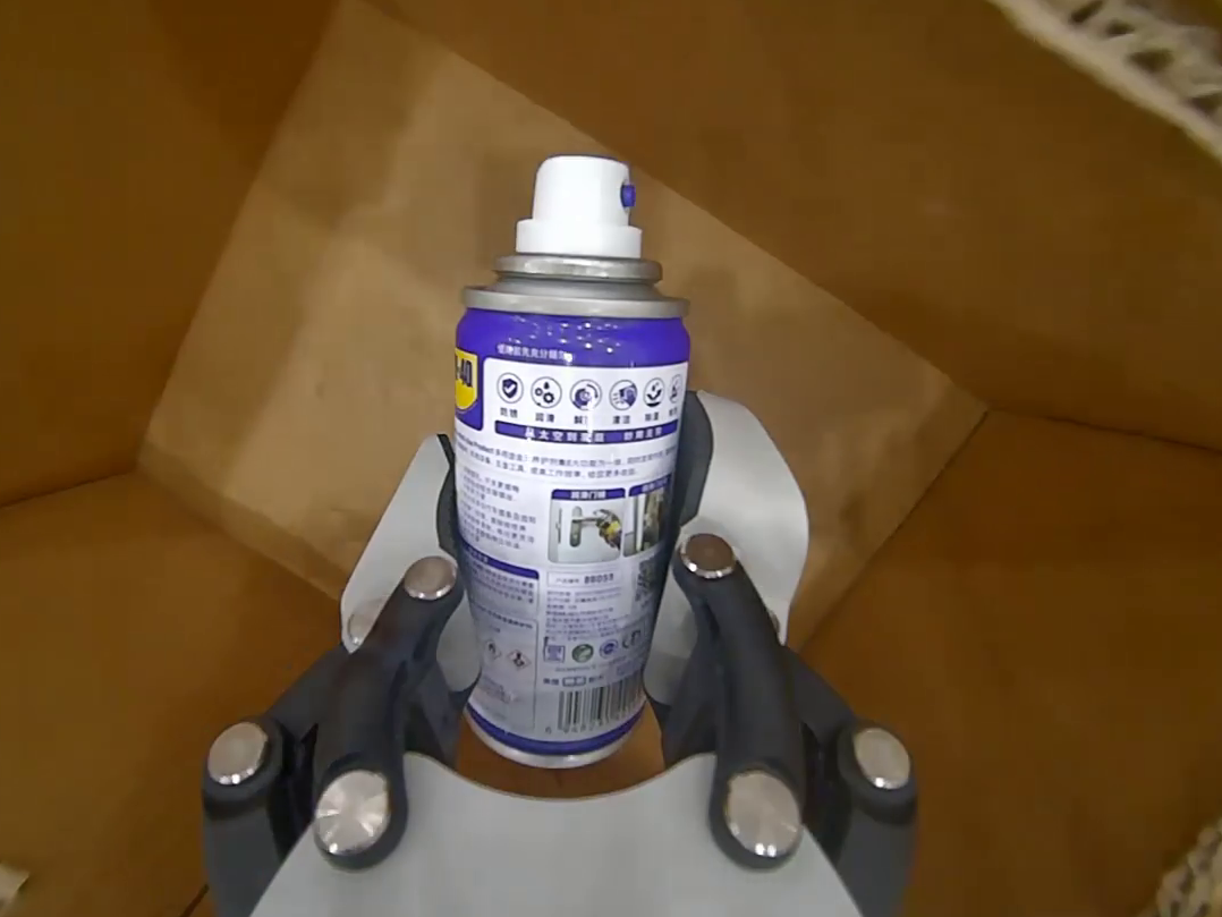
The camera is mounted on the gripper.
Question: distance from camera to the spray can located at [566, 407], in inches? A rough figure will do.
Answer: 4 inches

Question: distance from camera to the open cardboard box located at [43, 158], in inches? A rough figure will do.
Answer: 6 inches

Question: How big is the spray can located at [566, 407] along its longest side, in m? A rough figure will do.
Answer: 0.12 meters

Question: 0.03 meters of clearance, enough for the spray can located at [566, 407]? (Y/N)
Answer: N

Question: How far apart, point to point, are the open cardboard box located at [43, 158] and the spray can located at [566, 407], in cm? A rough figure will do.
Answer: 17 centimeters

